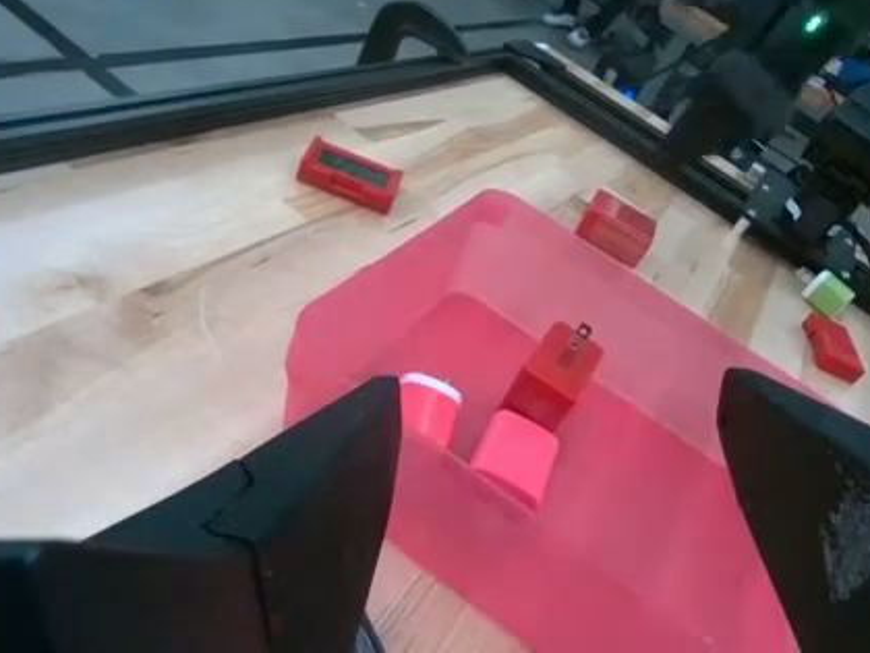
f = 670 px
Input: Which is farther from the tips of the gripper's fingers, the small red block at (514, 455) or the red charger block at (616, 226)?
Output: the red charger block
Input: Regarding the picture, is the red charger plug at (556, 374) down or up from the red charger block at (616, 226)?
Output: down
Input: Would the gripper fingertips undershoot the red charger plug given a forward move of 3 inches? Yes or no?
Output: yes
